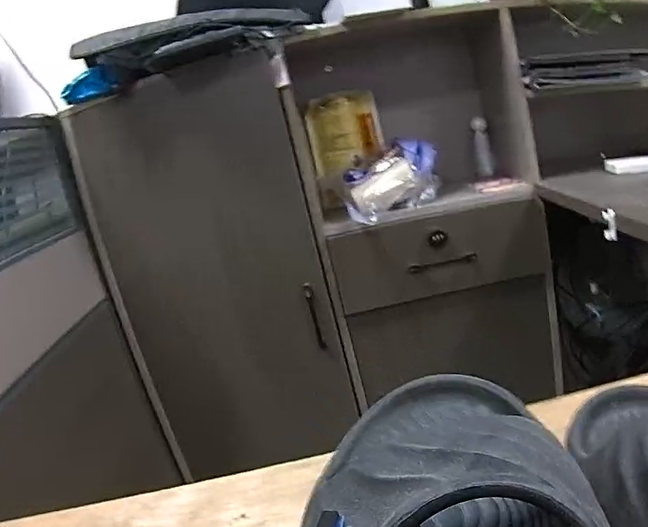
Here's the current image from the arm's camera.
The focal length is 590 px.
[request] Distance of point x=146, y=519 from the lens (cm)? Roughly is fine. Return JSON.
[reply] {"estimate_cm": 36}
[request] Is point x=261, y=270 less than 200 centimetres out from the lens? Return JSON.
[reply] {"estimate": true}
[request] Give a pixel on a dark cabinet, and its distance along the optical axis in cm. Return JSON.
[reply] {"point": [216, 283], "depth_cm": 107}
